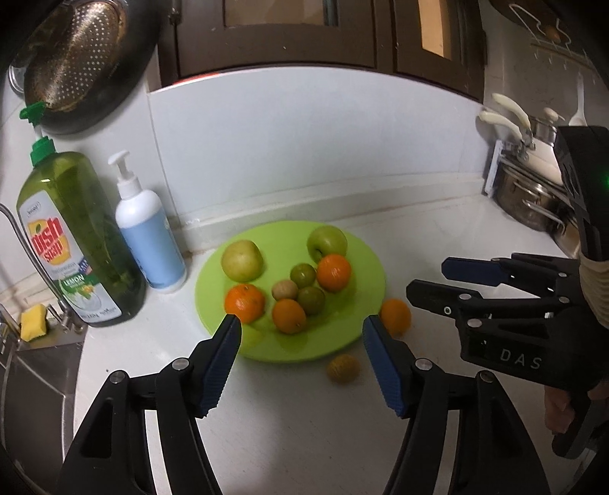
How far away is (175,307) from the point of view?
0.846 feet

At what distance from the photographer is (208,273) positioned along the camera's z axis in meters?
0.275

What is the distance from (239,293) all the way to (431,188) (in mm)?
428

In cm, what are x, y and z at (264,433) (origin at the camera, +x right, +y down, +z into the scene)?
(-3.0, 14.3, 15.1)

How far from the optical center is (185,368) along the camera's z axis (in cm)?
7.0

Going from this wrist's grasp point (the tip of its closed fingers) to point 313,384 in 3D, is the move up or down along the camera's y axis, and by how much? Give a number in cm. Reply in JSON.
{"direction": "down", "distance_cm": 7.6}

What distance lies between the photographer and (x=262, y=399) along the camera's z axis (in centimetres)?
17.5

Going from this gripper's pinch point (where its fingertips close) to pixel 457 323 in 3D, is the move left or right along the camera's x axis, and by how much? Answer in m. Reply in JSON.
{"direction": "right", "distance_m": 0.082}

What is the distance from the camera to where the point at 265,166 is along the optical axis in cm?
31.2

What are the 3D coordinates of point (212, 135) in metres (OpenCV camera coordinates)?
(-0.116, -0.160, 0.259)

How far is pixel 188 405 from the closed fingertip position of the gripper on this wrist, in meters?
0.082

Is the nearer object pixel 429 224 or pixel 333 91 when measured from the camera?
pixel 333 91

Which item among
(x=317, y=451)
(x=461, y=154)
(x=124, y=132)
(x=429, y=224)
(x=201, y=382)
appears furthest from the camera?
(x=461, y=154)

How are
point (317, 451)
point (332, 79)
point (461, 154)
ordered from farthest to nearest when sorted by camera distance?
1. point (461, 154)
2. point (332, 79)
3. point (317, 451)

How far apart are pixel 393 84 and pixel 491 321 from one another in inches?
14.77

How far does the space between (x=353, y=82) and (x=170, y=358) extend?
1.398 ft

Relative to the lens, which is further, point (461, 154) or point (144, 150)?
point (461, 154)

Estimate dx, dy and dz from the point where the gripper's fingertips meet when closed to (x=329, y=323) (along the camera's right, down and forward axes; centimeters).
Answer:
(2.8, 2.9, 9.2)

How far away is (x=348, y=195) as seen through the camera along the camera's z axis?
1.215 ft

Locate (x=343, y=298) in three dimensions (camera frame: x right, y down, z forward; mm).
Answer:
(46, 44, 250)

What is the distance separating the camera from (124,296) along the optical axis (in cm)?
22.4

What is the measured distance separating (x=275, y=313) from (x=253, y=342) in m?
0.035

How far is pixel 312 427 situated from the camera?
6.09 inches

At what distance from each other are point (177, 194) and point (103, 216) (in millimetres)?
118

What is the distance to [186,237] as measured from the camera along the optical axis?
32.0cm

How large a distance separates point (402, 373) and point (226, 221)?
1.022 ft

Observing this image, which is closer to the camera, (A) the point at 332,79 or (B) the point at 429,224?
(A) the point at 332,79
